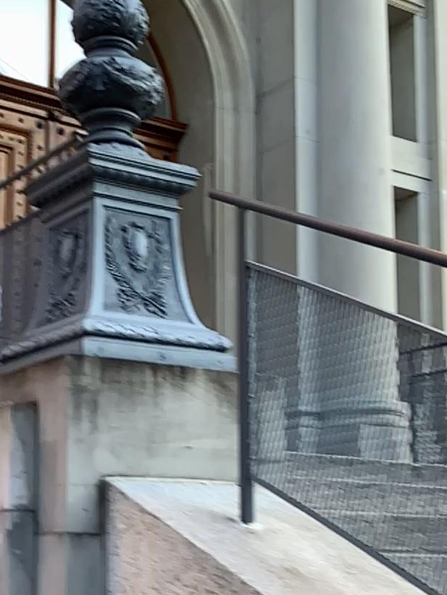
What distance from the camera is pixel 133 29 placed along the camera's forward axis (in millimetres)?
4328

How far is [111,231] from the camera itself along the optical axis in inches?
158

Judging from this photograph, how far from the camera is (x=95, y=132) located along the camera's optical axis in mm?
4107

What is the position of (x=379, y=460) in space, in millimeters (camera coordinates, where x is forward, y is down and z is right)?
(3019, 424, 403)

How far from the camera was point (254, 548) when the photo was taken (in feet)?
10.3

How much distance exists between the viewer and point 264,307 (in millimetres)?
3460

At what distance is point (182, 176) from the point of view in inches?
164

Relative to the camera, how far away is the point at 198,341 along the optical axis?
12.5ft

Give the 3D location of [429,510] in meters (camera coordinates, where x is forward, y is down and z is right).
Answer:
(2.85, 0.52, 0.50)

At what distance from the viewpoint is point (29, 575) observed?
346 centimetres

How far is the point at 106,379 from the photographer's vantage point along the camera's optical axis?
12.1 feet
